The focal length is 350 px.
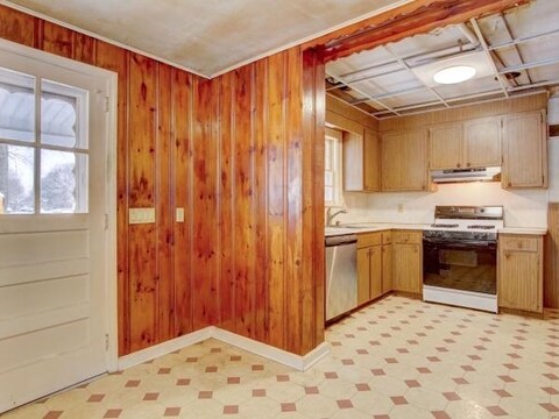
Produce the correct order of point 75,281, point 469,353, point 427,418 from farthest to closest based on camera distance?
1. point 469,353
2. point 75,281
3. point 427,418

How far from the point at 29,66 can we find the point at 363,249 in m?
3.40

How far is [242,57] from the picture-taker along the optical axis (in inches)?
112

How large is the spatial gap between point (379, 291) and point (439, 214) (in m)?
1.44

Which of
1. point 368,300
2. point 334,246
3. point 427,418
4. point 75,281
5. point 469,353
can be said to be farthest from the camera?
point 368,300

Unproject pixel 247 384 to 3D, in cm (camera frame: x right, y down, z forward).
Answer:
(-22, 120, 237)

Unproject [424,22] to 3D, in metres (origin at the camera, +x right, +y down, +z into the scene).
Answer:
(0.90, -1.16, 2.17)

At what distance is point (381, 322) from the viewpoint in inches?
141

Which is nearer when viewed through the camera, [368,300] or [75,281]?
[75,281]

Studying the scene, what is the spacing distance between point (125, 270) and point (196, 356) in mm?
905

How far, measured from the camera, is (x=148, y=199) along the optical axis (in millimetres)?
2775

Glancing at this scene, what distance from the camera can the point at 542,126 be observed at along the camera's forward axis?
13.0ft

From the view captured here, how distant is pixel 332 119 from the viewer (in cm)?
418

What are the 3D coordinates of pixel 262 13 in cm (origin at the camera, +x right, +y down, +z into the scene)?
(-11, -125, 220)

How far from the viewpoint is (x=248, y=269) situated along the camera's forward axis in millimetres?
2982

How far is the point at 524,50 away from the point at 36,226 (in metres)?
4.01

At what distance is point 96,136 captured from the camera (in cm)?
245

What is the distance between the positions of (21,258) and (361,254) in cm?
311

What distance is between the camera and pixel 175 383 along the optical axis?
238 cm

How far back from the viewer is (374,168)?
16.3 ft

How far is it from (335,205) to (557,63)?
268cm

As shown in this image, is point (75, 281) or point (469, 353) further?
point (469, 353)
